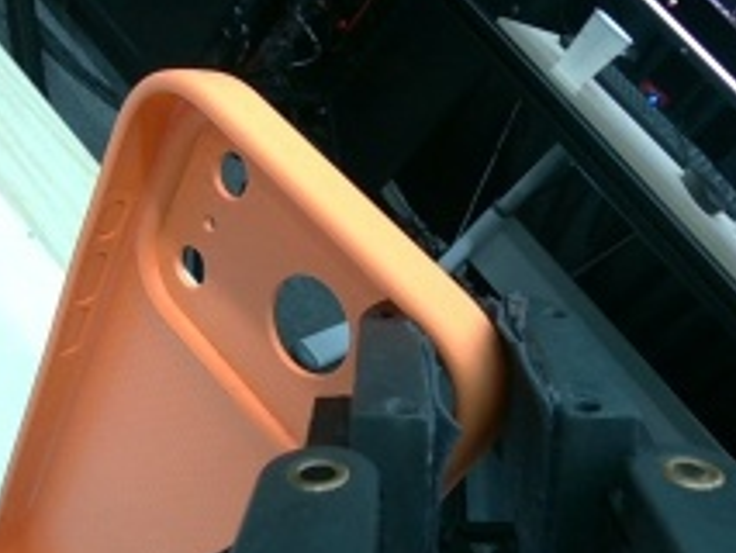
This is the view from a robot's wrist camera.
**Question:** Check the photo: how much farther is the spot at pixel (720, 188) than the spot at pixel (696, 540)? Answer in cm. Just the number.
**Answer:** 114.1

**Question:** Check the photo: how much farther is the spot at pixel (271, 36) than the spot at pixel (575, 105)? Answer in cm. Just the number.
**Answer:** 82.8

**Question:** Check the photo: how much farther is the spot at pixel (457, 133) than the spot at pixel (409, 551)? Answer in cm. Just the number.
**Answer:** 167.6

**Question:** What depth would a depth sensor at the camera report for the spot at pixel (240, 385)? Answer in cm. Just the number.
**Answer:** 12.3

